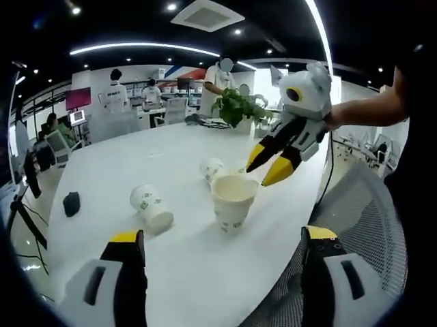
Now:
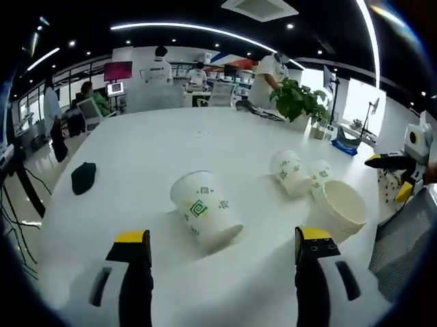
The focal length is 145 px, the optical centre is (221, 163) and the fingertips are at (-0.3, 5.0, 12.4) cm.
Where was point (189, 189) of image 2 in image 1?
[138, 196]
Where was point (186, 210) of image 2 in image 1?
[138, 208]
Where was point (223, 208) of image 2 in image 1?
[157, 203]
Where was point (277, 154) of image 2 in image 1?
[203, 163]
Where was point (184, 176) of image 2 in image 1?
[135, 189]
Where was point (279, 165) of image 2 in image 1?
[205, 171]
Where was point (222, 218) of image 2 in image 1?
[157, 209]
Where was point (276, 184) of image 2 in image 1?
[207, 185]
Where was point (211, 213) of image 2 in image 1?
[150, 207]
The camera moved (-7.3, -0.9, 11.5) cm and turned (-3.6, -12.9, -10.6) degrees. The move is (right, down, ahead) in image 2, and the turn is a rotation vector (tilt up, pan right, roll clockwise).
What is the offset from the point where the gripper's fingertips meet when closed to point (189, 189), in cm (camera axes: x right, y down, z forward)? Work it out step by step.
In image 1: (138, 196)
Lens distortion: too large to triangulate
Depth by eye ≈ 16.4 cm
Right of the camera ≈ -3.7 cm
Down from the camera ≈ 3.1 cm
From the fingertips = (right, down, depth) - fingertips = (-3.7, 3.1, 16.4) - (-0.3, 5.0, 12.4) = (-3.4, -1.9, 4.0) cm
If I closed now, would that point be between the fingertips? no
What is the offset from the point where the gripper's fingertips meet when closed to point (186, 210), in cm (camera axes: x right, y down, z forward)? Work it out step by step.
In image 1: (138, 208)
Lens distortion: too large to triangulate
Depth by eye ≈ 15.7 cm
Right of the camera ≈ -4.1 cm
Down from the camera ≈ 5.5 cm
From the fingertips = (right, down, depth) - fingertips = (-4.1, 5.5, 15.7) - (-0.3, 5.0, 12.4) = (-3.8, 0.5, 3.3) cm
If I closed now, would that point be between the fingertips? no
